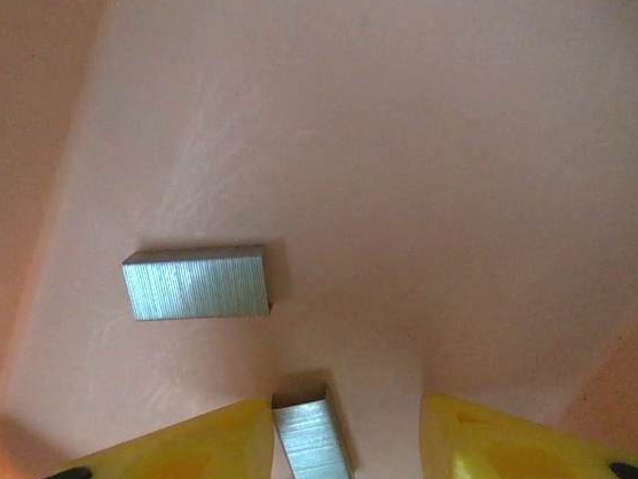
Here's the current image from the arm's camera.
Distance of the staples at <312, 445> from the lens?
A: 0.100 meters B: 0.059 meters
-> A
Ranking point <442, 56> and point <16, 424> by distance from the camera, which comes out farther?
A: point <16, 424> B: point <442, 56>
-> A
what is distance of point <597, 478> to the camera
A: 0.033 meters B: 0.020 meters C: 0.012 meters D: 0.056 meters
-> D
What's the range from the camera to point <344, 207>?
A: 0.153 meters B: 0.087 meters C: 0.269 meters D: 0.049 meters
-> B
